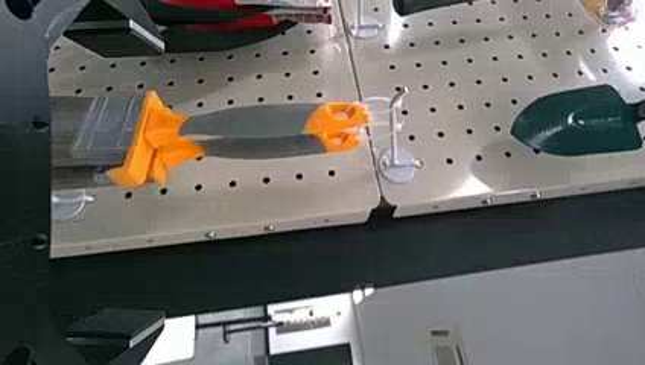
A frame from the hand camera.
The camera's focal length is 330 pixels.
Q1. Which of the spot @ (254, 134) and the spot at pixel (590, 349) is at the front, depth-wise?
A1. spot @ (254, 134)

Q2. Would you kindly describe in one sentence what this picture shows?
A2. A gripper's black jaws reach toward an orange-and-gray tool hanging on a light pegboard display, with a dark green scoop-shaped blade to the right and other tools along the top.

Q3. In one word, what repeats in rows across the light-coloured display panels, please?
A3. Holes

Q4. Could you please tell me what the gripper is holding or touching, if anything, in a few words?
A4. Nothing, it appears empty.

